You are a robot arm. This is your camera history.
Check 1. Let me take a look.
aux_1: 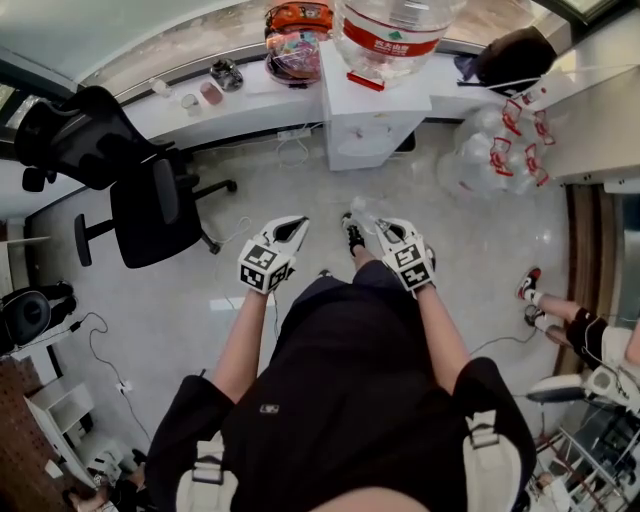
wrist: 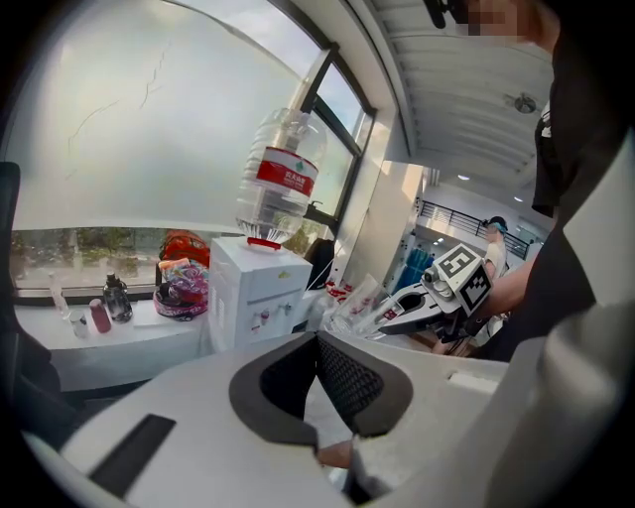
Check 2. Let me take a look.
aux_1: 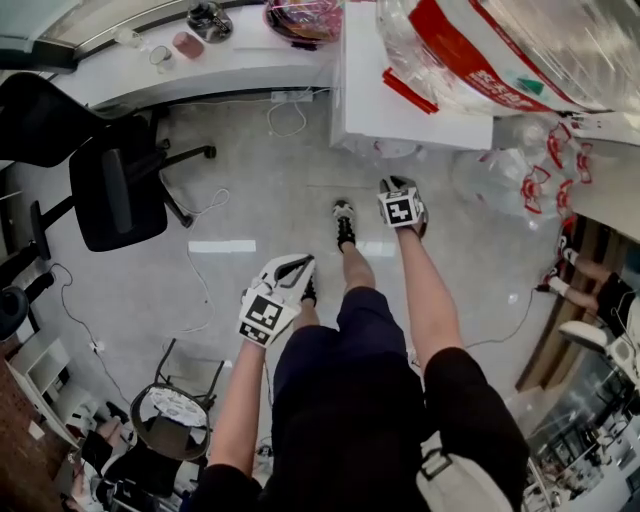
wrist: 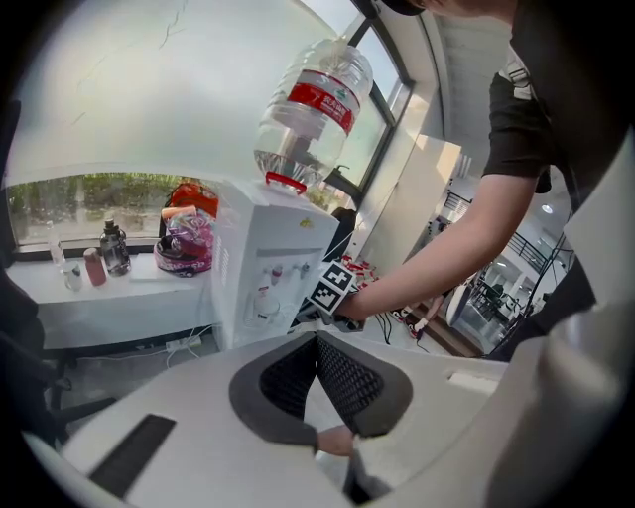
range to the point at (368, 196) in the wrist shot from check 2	1455 mm
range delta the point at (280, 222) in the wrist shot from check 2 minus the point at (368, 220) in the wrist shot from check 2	-1150 mm
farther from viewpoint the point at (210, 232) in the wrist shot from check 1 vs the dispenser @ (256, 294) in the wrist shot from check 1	the point at (210, 232) in the wrist shot from check 1
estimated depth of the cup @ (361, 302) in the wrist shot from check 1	221 mm
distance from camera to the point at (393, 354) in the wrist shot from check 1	60 mm
